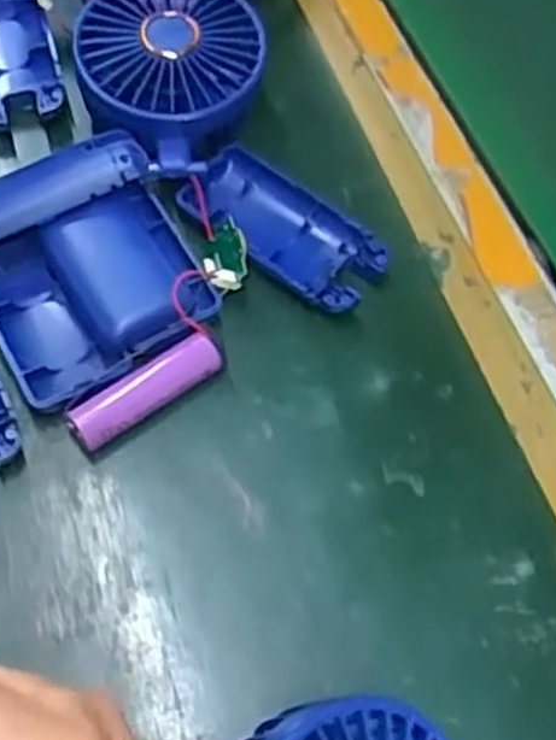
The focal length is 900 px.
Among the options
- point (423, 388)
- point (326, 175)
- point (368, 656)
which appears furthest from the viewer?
point (326, 175)

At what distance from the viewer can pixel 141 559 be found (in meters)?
0.346

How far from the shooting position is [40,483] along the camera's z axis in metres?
0.353

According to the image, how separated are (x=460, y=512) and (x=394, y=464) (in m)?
0.031

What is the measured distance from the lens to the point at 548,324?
0.407 metres

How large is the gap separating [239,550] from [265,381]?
7.2 centimetres

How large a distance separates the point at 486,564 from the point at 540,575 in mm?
21

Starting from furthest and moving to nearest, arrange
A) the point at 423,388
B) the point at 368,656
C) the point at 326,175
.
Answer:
the point at 326,175 → the point at 423,388 → the point at 368,656

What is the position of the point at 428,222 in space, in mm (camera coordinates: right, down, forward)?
(70, -69, 422)

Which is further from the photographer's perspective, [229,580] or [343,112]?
[343,112]

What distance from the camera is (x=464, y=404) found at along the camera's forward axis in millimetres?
385

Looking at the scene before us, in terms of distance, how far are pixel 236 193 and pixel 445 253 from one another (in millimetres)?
100

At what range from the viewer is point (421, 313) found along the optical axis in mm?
403

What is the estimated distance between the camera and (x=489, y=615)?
34.9cm

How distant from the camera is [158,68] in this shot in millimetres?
403

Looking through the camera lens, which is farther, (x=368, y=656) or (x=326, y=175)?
(x=326, y=175)

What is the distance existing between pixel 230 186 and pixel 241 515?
0.513ft

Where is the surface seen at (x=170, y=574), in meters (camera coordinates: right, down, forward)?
(-0.041, 0.078, 0.344)

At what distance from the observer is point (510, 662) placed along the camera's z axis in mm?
343

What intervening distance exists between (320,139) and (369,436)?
6.13 inches

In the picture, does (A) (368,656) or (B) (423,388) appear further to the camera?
(B) (423,388)

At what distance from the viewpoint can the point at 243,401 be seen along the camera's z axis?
37.5 cm

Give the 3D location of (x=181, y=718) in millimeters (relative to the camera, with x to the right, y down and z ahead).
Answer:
(-34, 124, 322)
